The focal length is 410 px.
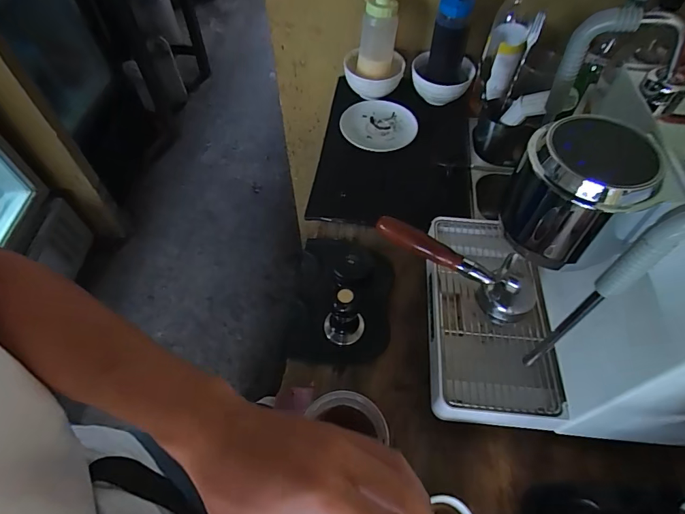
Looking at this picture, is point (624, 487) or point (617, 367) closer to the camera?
point (617, 367)

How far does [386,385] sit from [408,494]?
0.333 m

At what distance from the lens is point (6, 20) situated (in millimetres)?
1145

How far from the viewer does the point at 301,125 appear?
108.8 cm

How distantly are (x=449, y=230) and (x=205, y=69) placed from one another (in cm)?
203.9

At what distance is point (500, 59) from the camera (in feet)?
2.645

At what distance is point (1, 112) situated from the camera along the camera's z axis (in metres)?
1.063

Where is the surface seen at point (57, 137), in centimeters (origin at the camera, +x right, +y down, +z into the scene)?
(-83.2, -34.9, 118.9)

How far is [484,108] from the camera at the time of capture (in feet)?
2.749

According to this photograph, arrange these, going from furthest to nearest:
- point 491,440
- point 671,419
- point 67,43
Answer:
point 67,43, point 491,440, point 671,419

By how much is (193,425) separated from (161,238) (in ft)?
5.016

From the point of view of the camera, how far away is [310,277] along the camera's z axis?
56.07 inches

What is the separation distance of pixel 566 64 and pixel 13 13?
1.459 m

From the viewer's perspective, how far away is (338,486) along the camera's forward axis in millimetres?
204

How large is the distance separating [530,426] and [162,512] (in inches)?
15.67

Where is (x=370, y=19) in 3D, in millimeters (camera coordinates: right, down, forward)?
(55, -458, 786)

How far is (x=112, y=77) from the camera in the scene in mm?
1586

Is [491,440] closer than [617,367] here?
No

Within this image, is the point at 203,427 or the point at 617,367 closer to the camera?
the point at 203,427

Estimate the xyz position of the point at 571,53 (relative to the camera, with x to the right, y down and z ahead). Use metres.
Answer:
(0.217, -0.193, 0.387)

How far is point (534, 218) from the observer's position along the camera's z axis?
1.232 ft

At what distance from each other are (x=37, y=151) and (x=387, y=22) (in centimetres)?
107.7

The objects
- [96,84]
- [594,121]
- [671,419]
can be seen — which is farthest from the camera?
[96,84]
